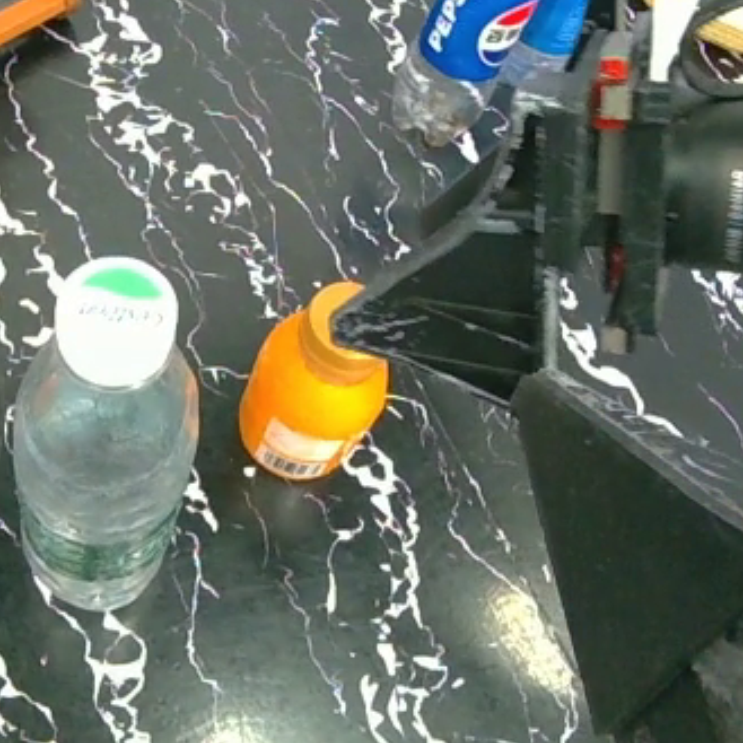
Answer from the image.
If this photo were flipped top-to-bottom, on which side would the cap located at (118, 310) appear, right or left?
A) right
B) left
B
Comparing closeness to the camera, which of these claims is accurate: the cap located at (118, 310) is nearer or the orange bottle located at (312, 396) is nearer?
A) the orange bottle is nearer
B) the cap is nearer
B
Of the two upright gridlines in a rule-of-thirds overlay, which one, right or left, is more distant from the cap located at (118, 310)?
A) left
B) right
B
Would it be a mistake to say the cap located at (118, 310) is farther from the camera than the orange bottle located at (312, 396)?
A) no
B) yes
B
